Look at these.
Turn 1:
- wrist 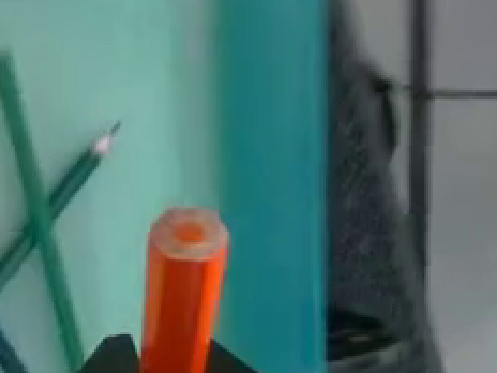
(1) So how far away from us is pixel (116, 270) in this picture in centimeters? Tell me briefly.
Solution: Pixel (116, 270) appears at a camera distance of 26.8 cm.
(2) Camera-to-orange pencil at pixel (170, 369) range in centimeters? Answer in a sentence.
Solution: Looking through the camera, the orange pencil at pixel (170, 369) is about 8.1 cm away.
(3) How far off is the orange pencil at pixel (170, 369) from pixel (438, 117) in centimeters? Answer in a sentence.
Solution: The Euclidean distance from pixel (438, 117) to the orange pencil at pixel (170, 369) measures 171.4 cm.
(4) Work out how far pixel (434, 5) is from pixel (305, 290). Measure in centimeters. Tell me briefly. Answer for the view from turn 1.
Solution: The distance of pixel (434, 5) from pixel (305, 290) is about 153.2 cm.
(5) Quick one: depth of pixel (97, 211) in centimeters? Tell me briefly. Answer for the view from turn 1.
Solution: Measured from the camera, pixel (97, 211) is 26.2 cm away.
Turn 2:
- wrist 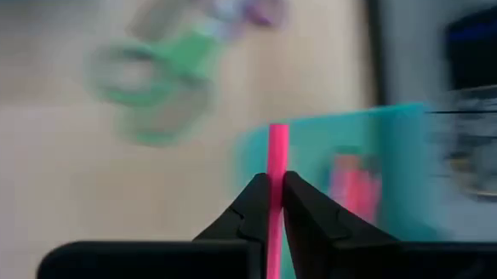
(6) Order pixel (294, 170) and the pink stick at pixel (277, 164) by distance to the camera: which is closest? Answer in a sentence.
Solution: Between pixel (294, 170) and the pink stick at pixel (277, 164), the lens is nearest to the pink stick at pixel (277, 164).
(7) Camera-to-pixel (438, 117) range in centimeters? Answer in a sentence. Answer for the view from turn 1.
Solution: By my estimate, pixel (438, 117) is 173.3 cm from the camera.
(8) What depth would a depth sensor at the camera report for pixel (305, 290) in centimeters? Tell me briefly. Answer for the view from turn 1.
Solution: The depth of pixel (305, 290) is 26.0 cm.
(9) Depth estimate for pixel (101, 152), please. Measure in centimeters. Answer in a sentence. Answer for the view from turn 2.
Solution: From where the picture was taken, pixel (101, 152) is about 18.8 cm away.
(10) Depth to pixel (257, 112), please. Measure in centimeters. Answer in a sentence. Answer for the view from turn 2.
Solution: Seen from the camera, pixel (257, 112) lies at a depth of 25.0 cm.
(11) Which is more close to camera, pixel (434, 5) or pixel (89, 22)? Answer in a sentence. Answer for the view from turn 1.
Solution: Weighing pixel (434, 5) against pixel (89, 22) for camera distance, the nearer is pixel (89, 22).
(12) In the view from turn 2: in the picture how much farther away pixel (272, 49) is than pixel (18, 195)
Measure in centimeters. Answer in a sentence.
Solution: The depth gap between pixel (18, 195) and the farther pixel (272, 49) is 9.0 cm.
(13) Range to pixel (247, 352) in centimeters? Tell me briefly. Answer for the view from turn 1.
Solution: The photo places pixel (247, 352) at a depth of 28.4 cm.
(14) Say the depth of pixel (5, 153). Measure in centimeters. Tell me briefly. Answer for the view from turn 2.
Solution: The distance from the camera to pixel (5, 153) is 16.3 cm.
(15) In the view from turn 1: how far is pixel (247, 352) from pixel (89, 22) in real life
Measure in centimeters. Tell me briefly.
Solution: Straight-line distance, pixel (89, 22) to pixel (247, 352): 14.4 cm.
